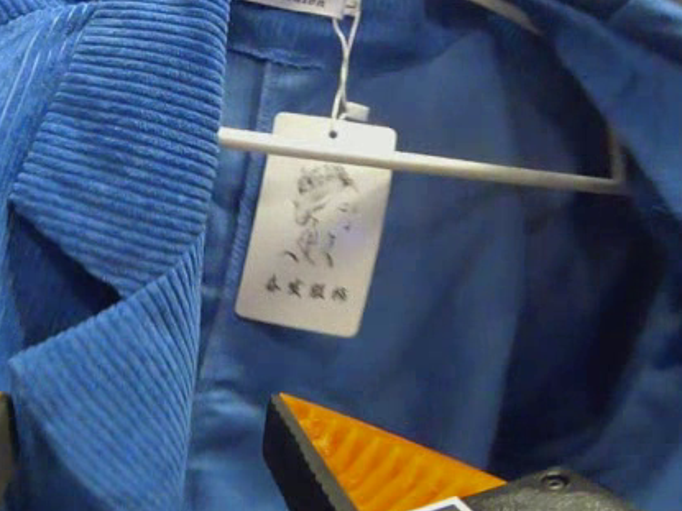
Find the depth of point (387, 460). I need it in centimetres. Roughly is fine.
12 centimetres.
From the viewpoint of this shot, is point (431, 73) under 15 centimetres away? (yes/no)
No.
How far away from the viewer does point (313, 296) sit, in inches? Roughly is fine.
8 inches.
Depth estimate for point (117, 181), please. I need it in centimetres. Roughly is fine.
14 centimetres.
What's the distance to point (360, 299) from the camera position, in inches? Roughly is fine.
9 inches.
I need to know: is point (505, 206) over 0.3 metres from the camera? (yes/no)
No.
